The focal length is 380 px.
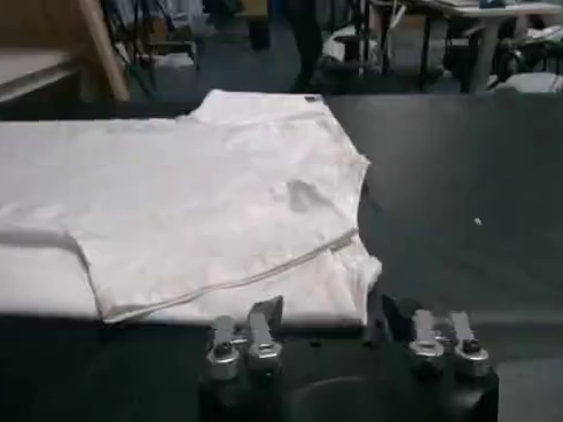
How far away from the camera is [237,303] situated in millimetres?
240

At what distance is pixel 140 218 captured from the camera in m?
0.341

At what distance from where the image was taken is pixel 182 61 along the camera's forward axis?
4.637 meters

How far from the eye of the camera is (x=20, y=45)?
4.729ft

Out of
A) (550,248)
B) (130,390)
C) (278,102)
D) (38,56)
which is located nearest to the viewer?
(130,390)

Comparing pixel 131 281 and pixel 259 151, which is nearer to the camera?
pixel 131 281

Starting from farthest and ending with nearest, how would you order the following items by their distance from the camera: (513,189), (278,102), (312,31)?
(312,31) > (278,102) > (513,189)

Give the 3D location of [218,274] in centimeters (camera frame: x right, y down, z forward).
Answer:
(-4.3, 4.4, 26.3)

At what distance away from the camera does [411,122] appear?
493 mm

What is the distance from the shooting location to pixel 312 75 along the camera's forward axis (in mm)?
1601

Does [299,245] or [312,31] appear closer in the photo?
[299,245]

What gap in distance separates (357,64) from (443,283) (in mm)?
1388

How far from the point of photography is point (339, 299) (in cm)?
23.0

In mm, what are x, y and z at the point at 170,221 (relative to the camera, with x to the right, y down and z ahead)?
(-95, 9, 331)

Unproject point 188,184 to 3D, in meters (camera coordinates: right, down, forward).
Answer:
(-0.092, -0.027, 0.386)

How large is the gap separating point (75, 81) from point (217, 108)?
0.914 metres

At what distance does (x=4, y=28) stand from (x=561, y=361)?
183.0 centimetres

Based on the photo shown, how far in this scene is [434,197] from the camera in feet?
1.106

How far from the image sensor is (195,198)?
0.358m

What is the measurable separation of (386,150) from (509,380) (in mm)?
292

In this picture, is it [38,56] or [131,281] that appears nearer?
[131,281]

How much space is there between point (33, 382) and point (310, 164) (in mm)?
285

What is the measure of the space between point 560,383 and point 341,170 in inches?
10.03
